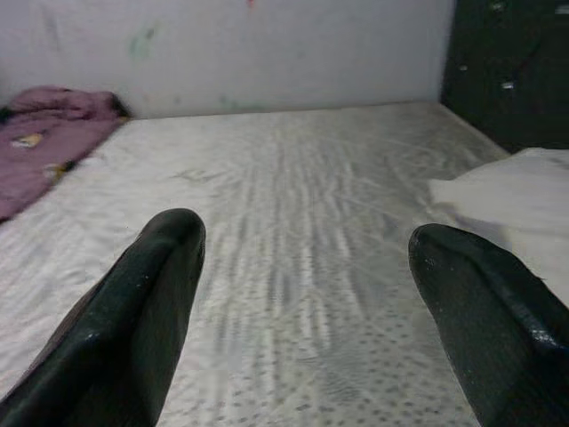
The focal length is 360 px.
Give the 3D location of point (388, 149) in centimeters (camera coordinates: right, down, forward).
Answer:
(30.8, -19.2, 107.9)

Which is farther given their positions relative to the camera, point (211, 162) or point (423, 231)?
point (211, 162)

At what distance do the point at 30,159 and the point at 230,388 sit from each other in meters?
1.030

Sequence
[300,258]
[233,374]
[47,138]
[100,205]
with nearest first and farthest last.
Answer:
1. [233,374]
2. [300,258]
3. [100,205]
4. [47,138]

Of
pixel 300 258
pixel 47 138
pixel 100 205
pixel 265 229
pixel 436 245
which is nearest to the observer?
pixel 436 245

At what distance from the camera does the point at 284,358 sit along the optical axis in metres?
0.498

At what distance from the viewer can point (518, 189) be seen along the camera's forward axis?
0.580 meters

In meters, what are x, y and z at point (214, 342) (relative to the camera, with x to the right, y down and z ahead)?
(-0.106, 0.191, 0.527)

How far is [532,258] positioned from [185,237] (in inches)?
21.29

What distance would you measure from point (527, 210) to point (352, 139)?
0.682 meters

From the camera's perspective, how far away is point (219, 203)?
2.833 ft

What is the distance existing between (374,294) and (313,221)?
0.237 meters

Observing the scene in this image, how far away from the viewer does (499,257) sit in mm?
73

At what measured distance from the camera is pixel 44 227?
2.705 feet

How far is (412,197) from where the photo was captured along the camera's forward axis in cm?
84.6

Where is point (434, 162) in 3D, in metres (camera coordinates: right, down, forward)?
(0.408, -0.140, 0.989)

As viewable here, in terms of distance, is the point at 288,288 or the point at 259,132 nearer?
the point at 288,288

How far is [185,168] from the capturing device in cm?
103.9

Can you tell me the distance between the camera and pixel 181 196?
35.55 inches

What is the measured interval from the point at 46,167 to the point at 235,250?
71.3 centimetres

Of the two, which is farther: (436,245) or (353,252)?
(353,252)

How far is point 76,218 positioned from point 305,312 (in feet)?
2.025

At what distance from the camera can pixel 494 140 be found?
105.2cm
